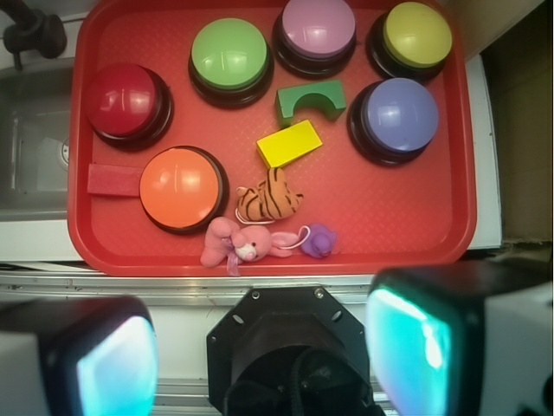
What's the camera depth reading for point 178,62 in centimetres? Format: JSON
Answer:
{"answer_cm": 29.2}
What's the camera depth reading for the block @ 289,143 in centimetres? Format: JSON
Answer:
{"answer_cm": 27.4}
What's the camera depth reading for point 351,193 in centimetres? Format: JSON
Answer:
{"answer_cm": 29.1}
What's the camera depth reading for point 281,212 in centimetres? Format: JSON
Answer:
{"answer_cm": 25.3}
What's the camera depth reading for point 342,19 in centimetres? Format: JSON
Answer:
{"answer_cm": 26.7}
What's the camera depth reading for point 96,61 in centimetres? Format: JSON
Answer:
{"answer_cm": 29.0}
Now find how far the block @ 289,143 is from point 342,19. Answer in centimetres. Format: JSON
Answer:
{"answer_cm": 13.2}
